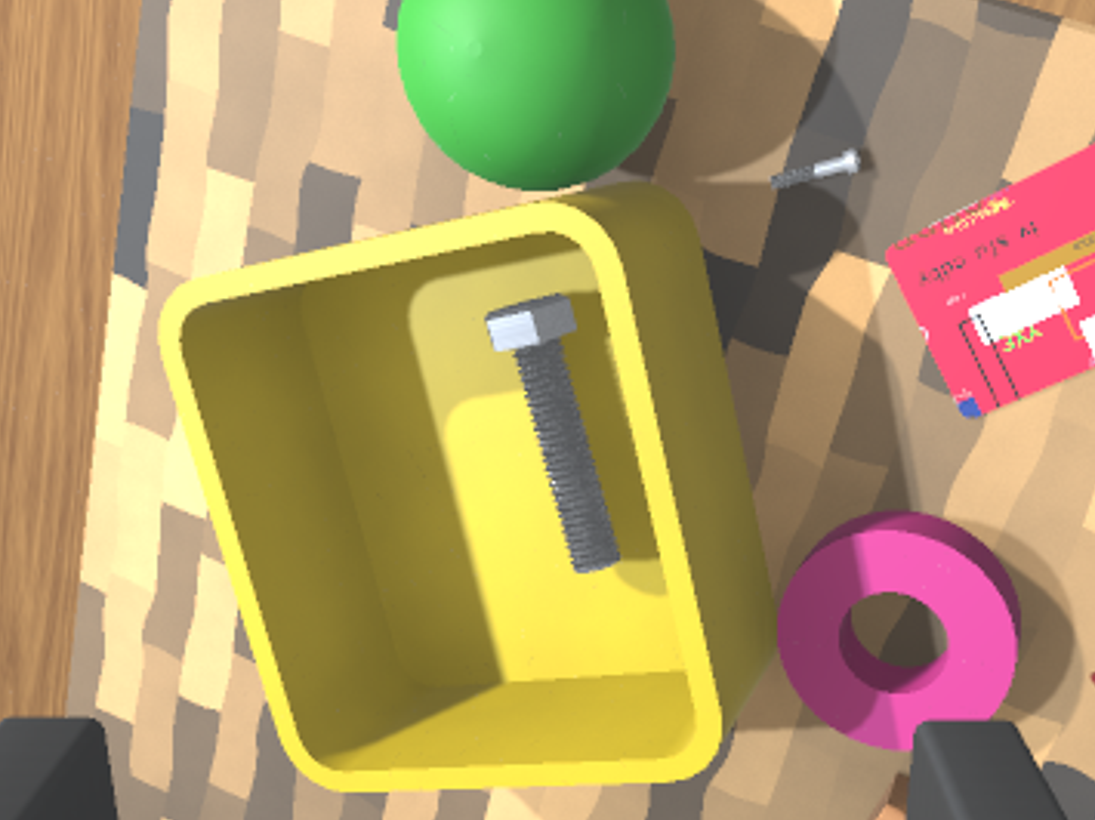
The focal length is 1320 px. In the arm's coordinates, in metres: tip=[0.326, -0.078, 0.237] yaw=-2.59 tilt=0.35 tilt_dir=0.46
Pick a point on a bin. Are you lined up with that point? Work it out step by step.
Bin: at (448, 504)
Going straight down, the gripper lands at: (922, 313)
Offset right in the image ≈ -0.150 m
Offset up in the image ≈ -0.073 m
Image right, in the arm's axes = (cos(yaw), sin(yaw)) = (cos(-2.59), sin(-2.59)) = (-0.852, -0.524)
Image up, in the arm's axes = (-sin(yaw), cos(yaw)) = (0.524, -0.852)
Move = offset right * image right + offset up * image up = -0.150 * (-0.852, -0.524) + (-0.073) * (0.524, -0.852) = (0.090, 0.141) m
New position = tip + move = (0.326, -0.078) + (0.090, 0.141) = (0.416, 0.063) m
Length of the move = sqrt(0.090^2 + 0.141^2) = 0.167 m
Lined up (within 0.02 m)? 0.167 >= 0.02, so no
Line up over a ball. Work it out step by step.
Ball: at (535, 44)
Going straight down, the gripper lands at: (922, 313)
Offset right in the image ≈ -0.086 m
Offset up in the image ≈ 0.070 m
Image right, in the arm's axes = (cos(yaw), sin(yaw)) = (cos(-2.59), sin(-2.59)) = (-0.852, -0.524)
Image up, in the arm's axes = (-sin(yaw), cos(yaw)) = (0.524, -0.852)
Move = offset right * image right + offset up * image up = -0.086 * (-0.852, -0.524) + 0.070 * (0.524, -0.852) = (0.110, -0.015) m
New position = tip + move = (0.326, -0.078) + (0.110, -0.015) = (0.436, -0.093) m
Length of the move = sqrt(0.110^2 + (-0.015)^2) = 0.111 m
Lined up before the move (within 0.02 m)? 0.111 >= 0.02, so no
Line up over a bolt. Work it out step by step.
Bolt: at (818, 171)
Going straight down, the gripper lands at: (922, 313)
Offset right in the image ≈ -0.030 m
Offset up in the image ≈ 0.039 m
Image right, in the arm's axes = (cos(yaw), sin(yaw)) = (cos(-2.59), sin(-2.59)) = (-0.852, -0.524)
Image up, in the arm's axes = (-sin(yaw), cos(yaw)) = (0.524, -0.852)
Move = offset right * image right + offset up * image up = -0.030 * (-0.852, -0.524) + 0.039 * (0.524, -0.852) = (0.046, -0.018) m
New position = tip + move = (0.326, -0.078) + (0.046, -0.018) = (0.372, -0.096) m
Length of the move = sqrt(0.046^2 + (-0.018)^2) = 0.049 m
Lined up before the move (within 0.02 m)? 0.049 >= 0.02, so no
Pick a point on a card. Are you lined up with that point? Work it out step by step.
Card: at (1081, 263)
Going straight down, the gripper lands at: (922, 313)
Offset right in the image ≈ 0.041 m
Offset up in the image ≈ 0.017 m
Image right, in the arm's axes = (cos(yaw), sin(yaw)) = (cos(-2.59), sin(-2.59)) = (-0.852, -0.524)
Image up, in the arm's axes = (-sin(yaw), cos(yaw)) = (0.524, -0.852)
Move = offset right * image right + offset up * image up = 0.041 * (-0.852, -0.524) + 0.017 * (0.524, -0.852) = (-0.026, -0.036) m
New position = tip + move = (0.326, -0.078) + (-0.026, -0.036) = (0.300, -0.114) m
Length of the move = sqrt((-0.026)^2 + (-0.036)^2) = 0.044 m
Lined up (within 0.02 m)? 0.044 >= 0.02, so no
